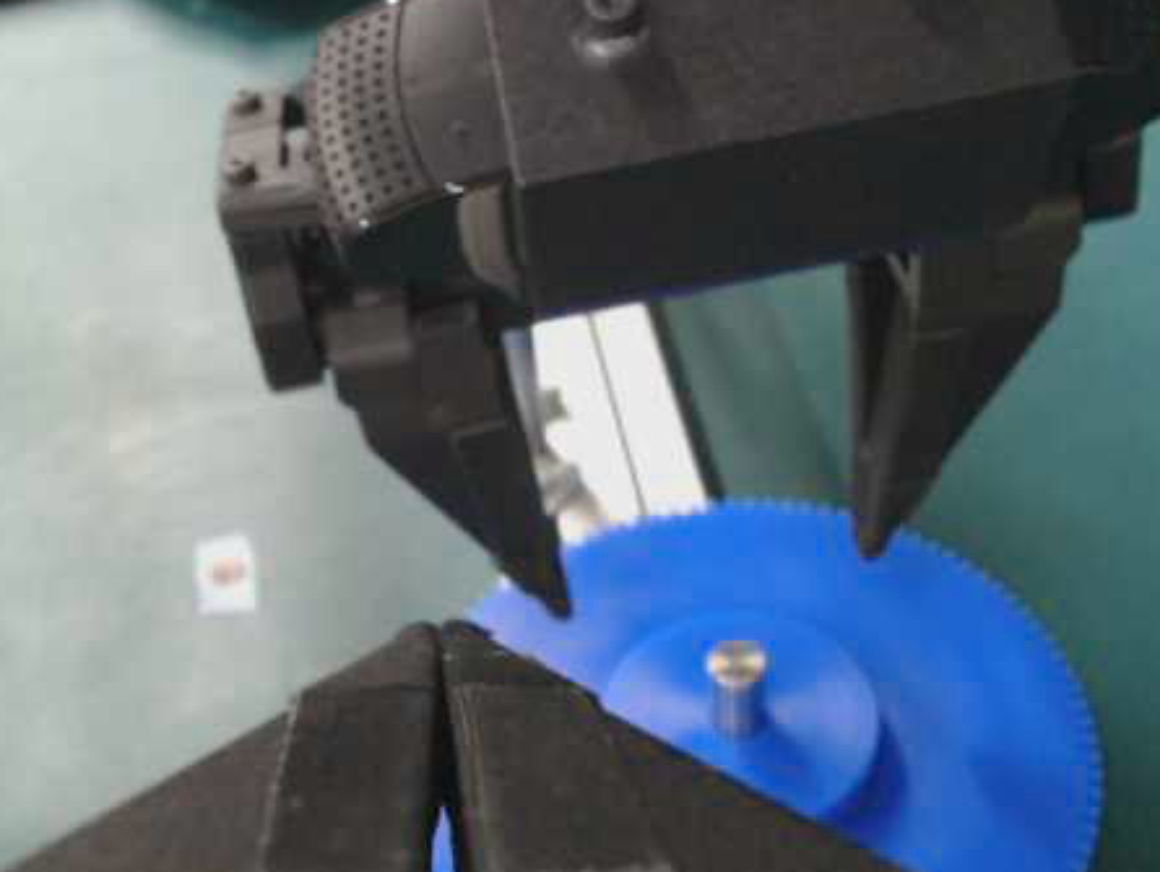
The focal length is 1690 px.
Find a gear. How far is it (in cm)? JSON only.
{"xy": [911, 758], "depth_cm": 33.4}
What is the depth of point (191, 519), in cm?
47.6
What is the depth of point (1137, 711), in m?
0.390
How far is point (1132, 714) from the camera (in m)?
0.390
